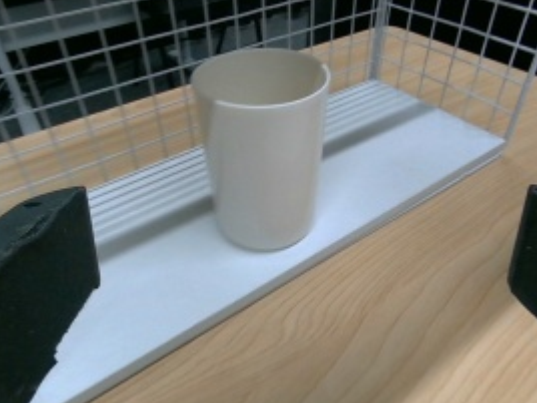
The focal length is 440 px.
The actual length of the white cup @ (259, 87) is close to twelve centimetres.
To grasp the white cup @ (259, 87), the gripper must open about six centimetres.
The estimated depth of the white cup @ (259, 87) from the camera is twenty-six centimetres.
